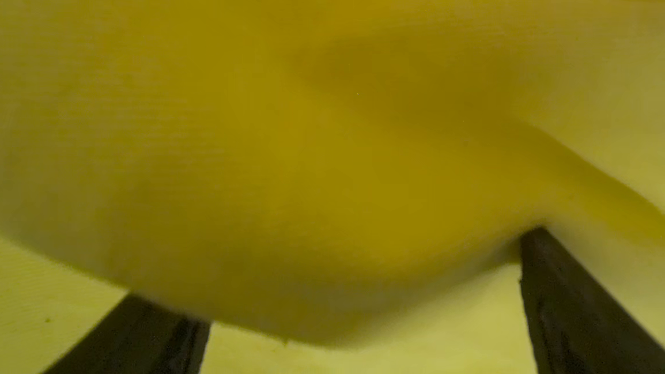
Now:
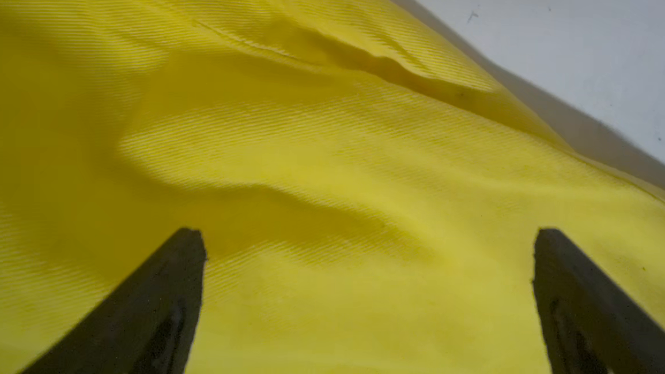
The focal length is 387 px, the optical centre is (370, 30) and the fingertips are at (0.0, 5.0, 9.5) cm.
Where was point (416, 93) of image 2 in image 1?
out of view
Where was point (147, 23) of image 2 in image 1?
out of view
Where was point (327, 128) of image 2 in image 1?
out of view
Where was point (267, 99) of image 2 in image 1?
[565, 11]
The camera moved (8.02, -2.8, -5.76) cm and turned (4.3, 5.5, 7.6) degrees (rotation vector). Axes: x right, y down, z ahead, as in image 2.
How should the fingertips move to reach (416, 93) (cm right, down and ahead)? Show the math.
Same point in image 1: out of view, so can't triangulate
Estimated depth ≈ 16.5 cm
Right of the camera ≈ 2.0 cm
Down from the camera ≈ 2.5 cm
From the fingertips = (right, down, depth) − fingertips = (2.0, 2.5, 16.5) − (0.0, 5.0, 9.5) = (2.0, -2.5, 7.0) cm
Between the fingers? no
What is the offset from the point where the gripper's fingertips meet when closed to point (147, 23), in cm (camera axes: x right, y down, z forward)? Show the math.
Same point in image 1: out of view, so can't triangulate
Estimated depth ≈ 16.0 cm
Right of the camera = (x − centre x) × depth ÷ focal length = (147 − 370) × 16.0 ÷ 387 = -9.2 cm
Down from the camera = (y − centre y) × depth ÷ focal length = (23 − 30) × 16.0 ÷ 387 = -0.3 cm
From the fingertips = (right, down, depth) − fingertips = (-9.2, -0.3, 16.0) − (0.0, 5.0, 9.5) = (-9.2, -5.3, 6.5) cm
Between the fingers? no
